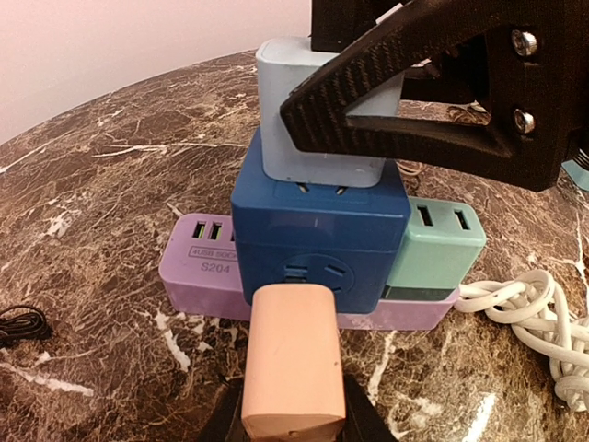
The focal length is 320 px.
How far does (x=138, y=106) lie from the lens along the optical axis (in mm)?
351

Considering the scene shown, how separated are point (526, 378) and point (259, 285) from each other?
0.564 ft

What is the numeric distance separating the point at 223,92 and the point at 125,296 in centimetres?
29.7

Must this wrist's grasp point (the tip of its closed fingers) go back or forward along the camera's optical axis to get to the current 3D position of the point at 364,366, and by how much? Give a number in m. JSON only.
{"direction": "forward", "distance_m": 0.057}

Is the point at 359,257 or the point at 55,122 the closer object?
the point at 359,257

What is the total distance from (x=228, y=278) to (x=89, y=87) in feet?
1.40

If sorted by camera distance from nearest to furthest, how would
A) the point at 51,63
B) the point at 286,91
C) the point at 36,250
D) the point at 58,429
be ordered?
the point at 286,91 → the point at 58,429 → the point at 36,250 → the point at 51,63

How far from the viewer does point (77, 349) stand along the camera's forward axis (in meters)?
0.14

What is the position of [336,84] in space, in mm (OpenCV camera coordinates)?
(12, -33, 71)

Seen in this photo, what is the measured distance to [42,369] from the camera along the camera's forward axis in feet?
0.42

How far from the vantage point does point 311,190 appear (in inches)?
4.01

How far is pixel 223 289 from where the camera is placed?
14.4 cm

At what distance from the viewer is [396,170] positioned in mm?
107

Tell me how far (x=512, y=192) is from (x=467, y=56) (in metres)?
0.25

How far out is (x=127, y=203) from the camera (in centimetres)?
22.5

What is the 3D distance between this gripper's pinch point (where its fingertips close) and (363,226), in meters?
0.06

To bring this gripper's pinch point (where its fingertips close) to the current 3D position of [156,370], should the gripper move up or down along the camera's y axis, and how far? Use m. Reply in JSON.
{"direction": "down", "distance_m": 0.022}

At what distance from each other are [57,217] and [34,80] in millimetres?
277

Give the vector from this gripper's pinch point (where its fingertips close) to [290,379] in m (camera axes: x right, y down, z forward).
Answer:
(-0.002, -0.015, -0.020)

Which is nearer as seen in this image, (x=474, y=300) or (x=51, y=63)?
(x=474, y=300)

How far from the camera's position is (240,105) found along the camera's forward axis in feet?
1.15

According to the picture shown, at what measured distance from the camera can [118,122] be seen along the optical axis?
1.048 feet

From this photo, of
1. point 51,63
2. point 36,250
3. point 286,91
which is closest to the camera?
point 286,91

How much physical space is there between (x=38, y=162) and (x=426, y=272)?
0.37m

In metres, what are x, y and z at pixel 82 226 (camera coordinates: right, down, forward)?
(-0.155, 0.003, 0.205)

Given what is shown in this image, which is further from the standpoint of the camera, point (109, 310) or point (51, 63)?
point (51, 63)

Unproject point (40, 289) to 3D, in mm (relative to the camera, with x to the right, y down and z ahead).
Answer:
(-165, 45, 163)
